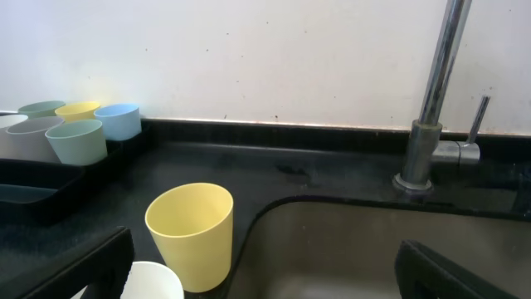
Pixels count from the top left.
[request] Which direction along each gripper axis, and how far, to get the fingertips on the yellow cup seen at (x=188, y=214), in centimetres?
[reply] Left: 8.1 centimetres; down: 11.3 centimetres; forward: 14.5 centimetres
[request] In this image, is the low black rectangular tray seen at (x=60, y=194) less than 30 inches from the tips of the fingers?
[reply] Yes
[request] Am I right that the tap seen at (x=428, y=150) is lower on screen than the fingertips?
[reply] No
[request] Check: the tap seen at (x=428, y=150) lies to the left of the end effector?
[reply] No
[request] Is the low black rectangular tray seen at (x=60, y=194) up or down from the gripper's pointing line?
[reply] Down
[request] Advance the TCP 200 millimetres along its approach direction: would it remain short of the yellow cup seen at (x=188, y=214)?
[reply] No
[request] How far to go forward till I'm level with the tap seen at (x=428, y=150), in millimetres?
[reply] 259 millimetres
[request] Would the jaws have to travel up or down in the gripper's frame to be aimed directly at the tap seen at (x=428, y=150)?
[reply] Down
